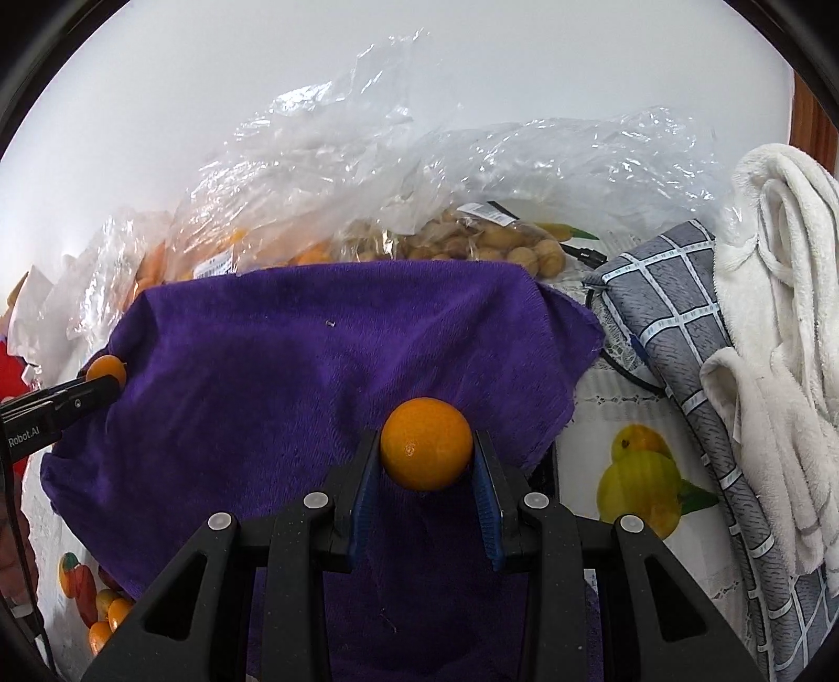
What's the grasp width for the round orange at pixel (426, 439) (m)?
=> 0.032 metres
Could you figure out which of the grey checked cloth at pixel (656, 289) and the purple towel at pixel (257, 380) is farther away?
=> the purple towel
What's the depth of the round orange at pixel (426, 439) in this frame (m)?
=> 0.104 metres
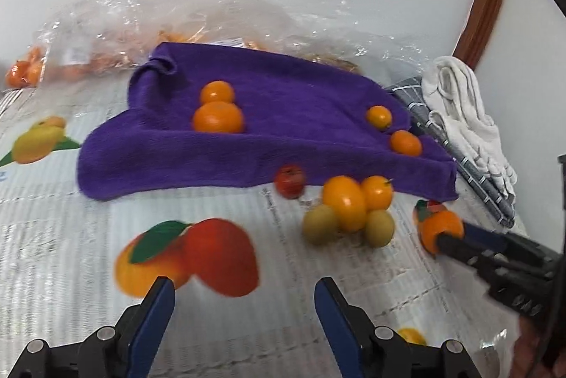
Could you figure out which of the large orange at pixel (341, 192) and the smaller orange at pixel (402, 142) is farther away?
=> the smaller orange
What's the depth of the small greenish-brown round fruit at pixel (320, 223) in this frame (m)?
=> 0.159 metres
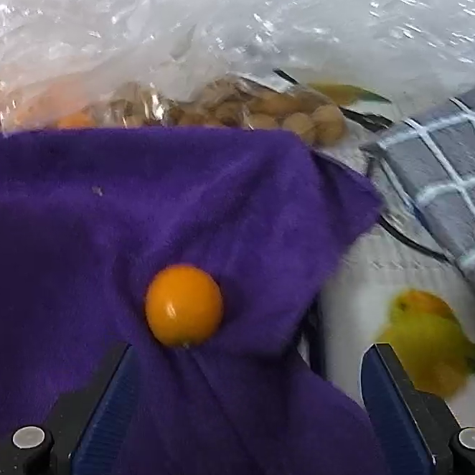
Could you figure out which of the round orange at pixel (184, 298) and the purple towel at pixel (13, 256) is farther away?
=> the purple towel
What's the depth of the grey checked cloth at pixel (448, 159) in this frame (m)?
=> 0.230 metres
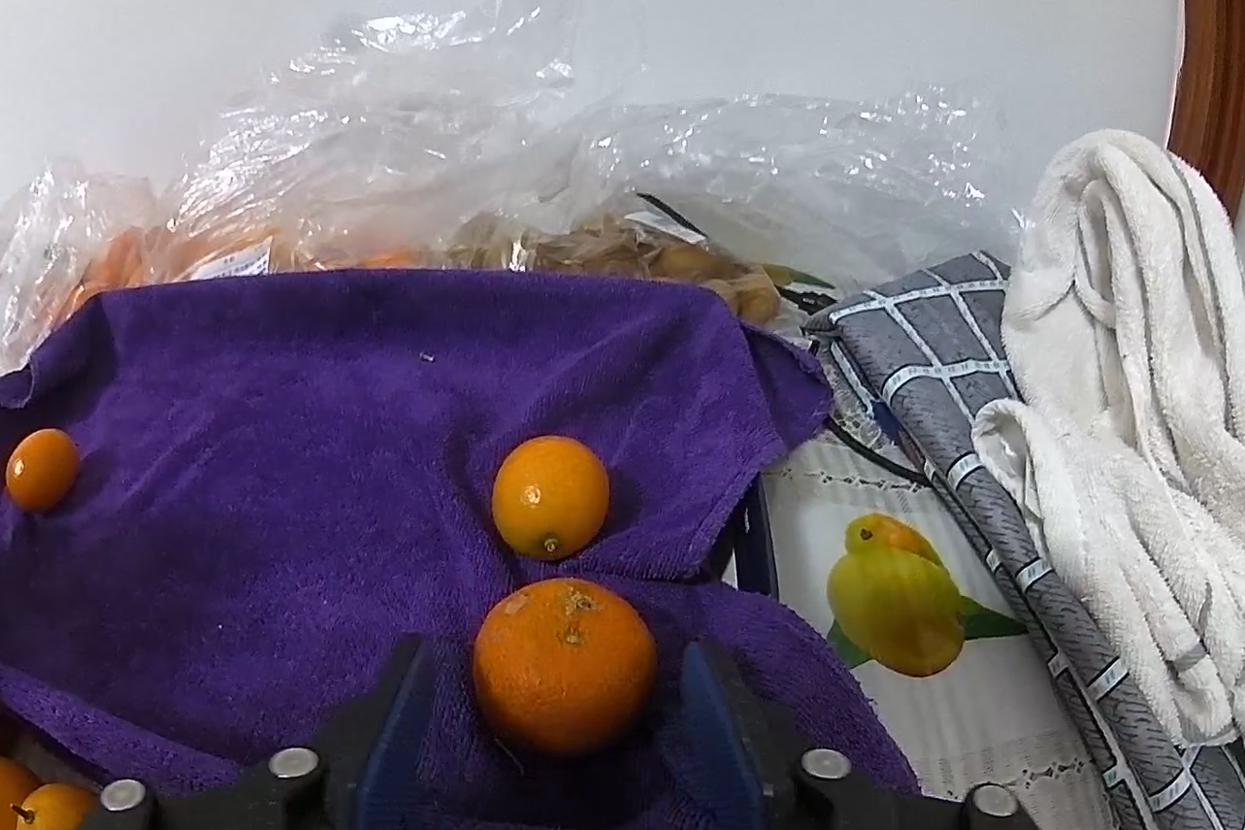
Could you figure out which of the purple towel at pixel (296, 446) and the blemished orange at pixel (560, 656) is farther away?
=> the purple towel
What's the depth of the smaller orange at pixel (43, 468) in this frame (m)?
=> 0.169 metres
